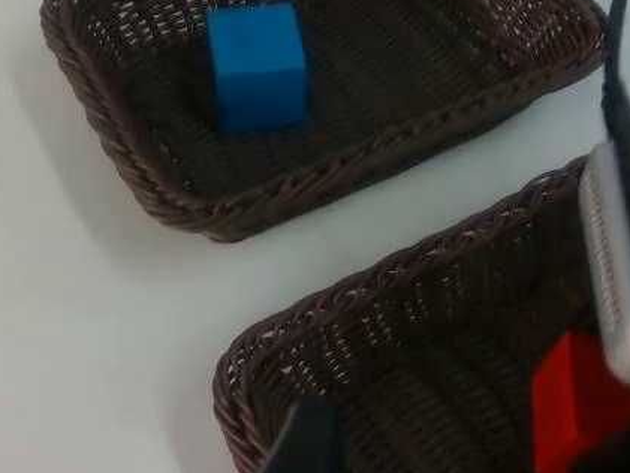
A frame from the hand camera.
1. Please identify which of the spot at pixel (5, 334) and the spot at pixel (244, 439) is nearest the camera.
spot at pixel (244, 439)
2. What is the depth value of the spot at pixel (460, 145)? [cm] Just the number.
56.1
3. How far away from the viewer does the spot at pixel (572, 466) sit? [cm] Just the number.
38.1
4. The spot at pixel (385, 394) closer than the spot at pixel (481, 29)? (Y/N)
Y
